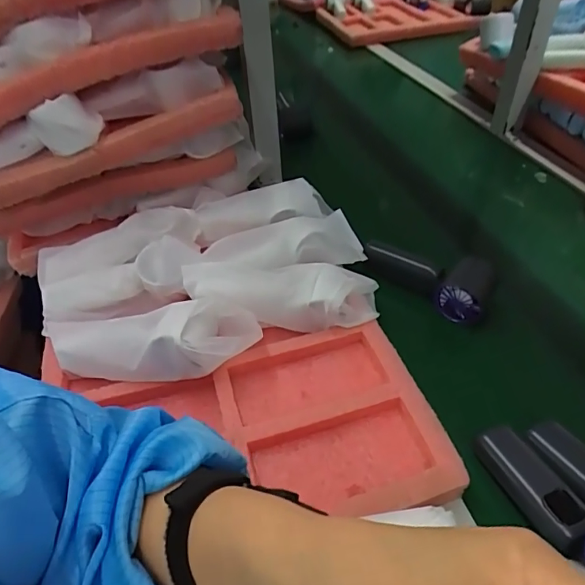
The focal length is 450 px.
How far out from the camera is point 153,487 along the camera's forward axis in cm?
25.3

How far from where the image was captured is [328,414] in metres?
0.40

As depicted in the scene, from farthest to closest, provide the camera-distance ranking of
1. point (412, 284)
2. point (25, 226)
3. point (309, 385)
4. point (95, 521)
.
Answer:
point (25, 226), point (412, 284), point (309, 385), point (95, 521)

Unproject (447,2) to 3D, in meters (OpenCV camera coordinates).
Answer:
(0.488, -0.915, 1.438)

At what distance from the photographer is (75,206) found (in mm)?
599

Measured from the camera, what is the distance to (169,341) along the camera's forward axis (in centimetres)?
39.6

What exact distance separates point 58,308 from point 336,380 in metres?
0.30

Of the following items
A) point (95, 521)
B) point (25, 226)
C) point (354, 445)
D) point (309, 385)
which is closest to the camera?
point (95, 521)

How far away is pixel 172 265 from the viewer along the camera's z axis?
475 millimetres

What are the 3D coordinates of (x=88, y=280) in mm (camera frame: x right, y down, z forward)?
(-225, -13, 498)

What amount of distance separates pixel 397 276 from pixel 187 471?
1.171 feet

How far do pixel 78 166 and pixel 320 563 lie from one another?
0.48 metres

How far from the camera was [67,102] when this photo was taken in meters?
0.46

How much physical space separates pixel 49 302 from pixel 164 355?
0.536 feet

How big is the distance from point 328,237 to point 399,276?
9.9cm

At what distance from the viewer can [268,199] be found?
57.4 centimetres

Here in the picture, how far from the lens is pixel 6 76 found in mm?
479

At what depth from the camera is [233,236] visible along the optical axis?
0.52 m

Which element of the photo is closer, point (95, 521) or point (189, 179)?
point (95, 521)

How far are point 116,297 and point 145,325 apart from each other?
0.08 metres

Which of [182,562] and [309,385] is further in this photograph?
[309,385]

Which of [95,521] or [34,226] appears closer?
[95,521]

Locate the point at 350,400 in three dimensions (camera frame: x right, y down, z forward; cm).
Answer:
(5.2, 9.7, 41.1)
